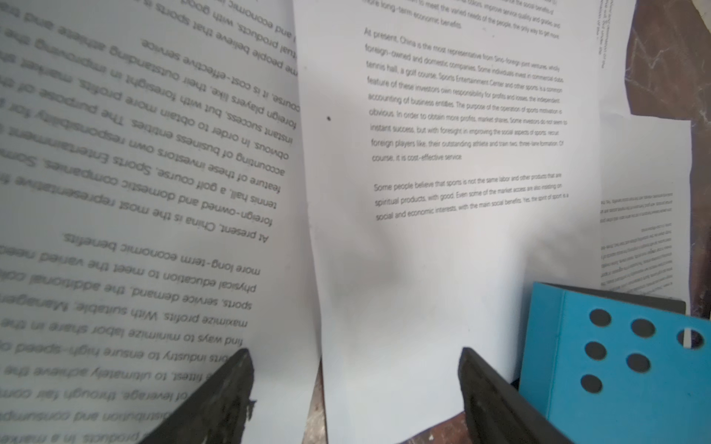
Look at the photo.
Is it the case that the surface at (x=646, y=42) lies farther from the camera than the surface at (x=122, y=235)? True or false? true
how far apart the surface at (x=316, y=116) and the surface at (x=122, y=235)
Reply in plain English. Looks like 3.0 in.
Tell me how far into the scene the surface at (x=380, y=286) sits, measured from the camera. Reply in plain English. I'd estimate 4.5 in.
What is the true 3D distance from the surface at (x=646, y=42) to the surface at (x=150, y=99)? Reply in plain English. About 13.6 in.
